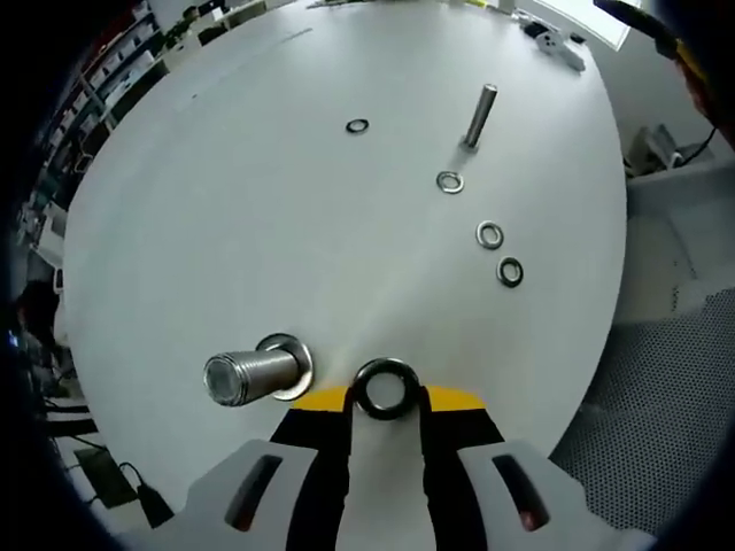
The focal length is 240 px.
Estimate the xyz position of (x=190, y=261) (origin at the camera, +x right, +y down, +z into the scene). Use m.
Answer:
(-0.149, -0.015, 0.145)

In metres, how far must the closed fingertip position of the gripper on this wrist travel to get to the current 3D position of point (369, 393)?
0.013

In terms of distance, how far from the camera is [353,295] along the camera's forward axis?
0.139 m

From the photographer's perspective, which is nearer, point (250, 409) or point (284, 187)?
point (250, 409)

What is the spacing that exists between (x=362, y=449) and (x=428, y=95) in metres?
0.289

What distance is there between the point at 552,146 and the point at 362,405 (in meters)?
0.275

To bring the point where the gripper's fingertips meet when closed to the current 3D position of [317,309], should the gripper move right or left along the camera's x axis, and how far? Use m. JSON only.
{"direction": "left", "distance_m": 0.035}

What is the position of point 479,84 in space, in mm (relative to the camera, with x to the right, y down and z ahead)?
(110, -222, 192)

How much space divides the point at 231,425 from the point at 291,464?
0.111 meters

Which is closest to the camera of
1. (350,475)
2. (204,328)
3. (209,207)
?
(350,475)

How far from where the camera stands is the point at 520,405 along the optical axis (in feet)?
0.395

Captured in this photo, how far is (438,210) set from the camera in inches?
5.94

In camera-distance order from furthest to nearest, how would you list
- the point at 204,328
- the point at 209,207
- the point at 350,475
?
the point at 209,207 > the point at 204,328 > the point at 350,475

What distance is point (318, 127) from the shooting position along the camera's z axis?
171 millimetres

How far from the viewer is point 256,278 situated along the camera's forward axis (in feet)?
0.464

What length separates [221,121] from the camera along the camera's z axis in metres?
0.185

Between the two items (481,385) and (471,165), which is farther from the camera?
(471,165)

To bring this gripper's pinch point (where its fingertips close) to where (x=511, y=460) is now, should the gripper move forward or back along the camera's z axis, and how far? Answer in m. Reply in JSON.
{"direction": "back", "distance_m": 0.076}

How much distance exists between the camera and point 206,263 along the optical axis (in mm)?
145

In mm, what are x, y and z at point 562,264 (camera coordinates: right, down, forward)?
(131, -12, 141)

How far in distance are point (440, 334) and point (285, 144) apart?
187mm

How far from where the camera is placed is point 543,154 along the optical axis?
0.166 meters

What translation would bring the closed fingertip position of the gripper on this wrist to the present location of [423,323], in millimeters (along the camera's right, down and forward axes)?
(26, -27, 10)

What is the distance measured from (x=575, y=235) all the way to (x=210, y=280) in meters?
0.278

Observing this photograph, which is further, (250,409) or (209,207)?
(209,207)

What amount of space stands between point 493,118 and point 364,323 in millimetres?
215

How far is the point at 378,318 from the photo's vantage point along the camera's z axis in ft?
0.444
